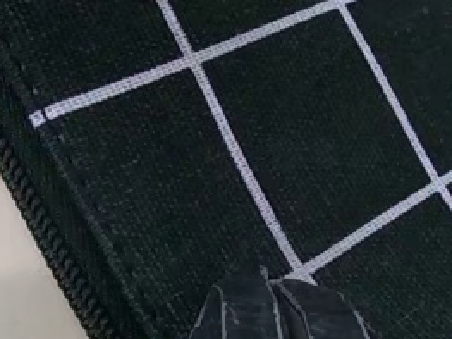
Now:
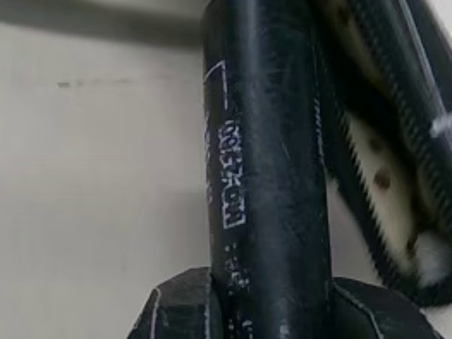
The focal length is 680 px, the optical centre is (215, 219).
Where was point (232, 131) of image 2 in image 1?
moved
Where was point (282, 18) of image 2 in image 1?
moved
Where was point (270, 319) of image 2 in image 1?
moved
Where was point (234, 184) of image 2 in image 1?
moved
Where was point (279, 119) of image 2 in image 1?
moved
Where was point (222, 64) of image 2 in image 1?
moved
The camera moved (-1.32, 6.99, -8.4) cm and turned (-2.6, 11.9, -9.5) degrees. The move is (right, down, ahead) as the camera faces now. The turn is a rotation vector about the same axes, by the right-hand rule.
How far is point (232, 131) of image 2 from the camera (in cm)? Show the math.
In image 1: it moved, so can't triangulate
Estimated depth ≈ 10.3 cm
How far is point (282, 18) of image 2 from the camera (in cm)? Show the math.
In image 1: it moved, so can't triangulate
Estimated depth ≈ 11.1 cm
